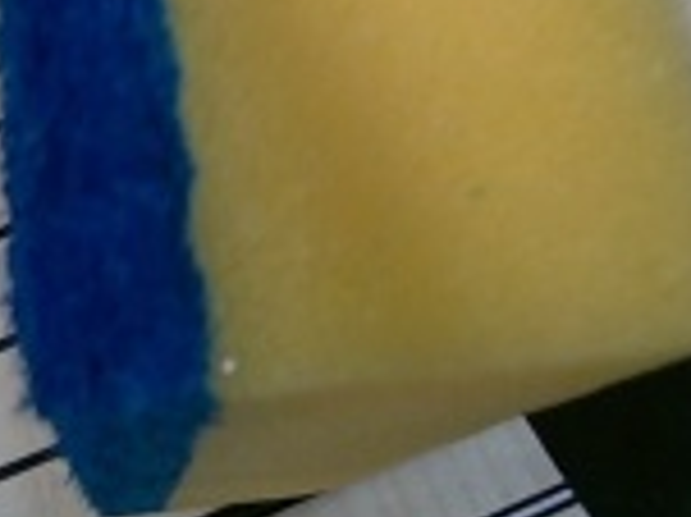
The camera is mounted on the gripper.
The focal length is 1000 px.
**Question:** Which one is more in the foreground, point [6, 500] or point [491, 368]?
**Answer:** point [491, 368]

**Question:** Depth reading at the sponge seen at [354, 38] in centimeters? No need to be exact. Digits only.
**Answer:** 5

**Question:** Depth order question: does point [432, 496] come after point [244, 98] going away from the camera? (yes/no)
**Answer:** Yes

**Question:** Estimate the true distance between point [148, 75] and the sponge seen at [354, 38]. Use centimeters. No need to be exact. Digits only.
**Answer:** 1

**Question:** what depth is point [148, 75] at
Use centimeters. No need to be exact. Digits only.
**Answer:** 5

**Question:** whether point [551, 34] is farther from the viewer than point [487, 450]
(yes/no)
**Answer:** No

